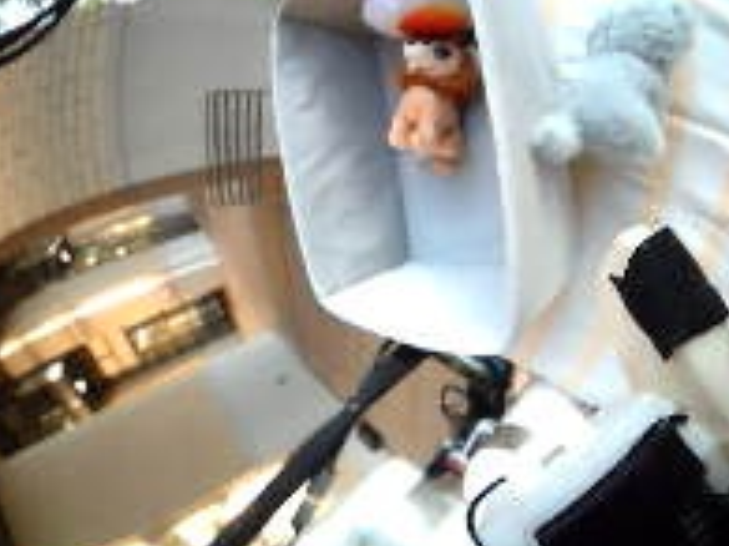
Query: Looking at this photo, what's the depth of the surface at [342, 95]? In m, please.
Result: 0.309 metres.
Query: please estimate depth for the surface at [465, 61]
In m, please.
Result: 0.219 metres.
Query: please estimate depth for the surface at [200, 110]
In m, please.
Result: 1.083 metres.
